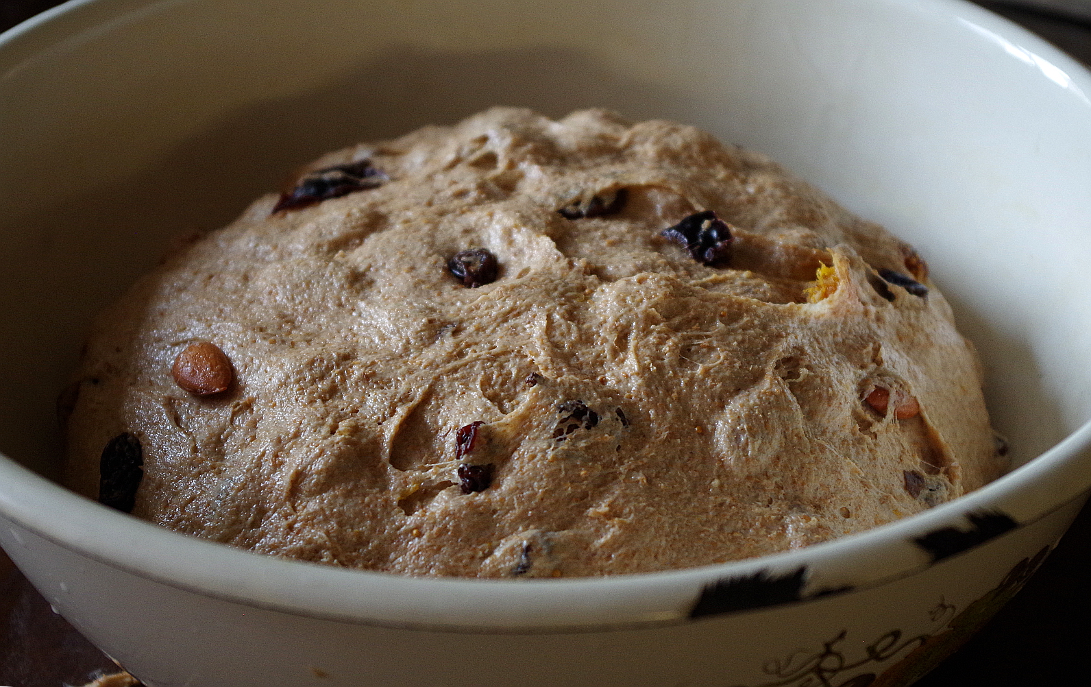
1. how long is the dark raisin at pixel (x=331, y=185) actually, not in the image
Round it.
1 in
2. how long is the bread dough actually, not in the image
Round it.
7 in
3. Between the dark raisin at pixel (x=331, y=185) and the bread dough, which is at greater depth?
The dark raisin
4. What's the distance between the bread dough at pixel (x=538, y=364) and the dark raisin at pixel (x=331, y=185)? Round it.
3 in
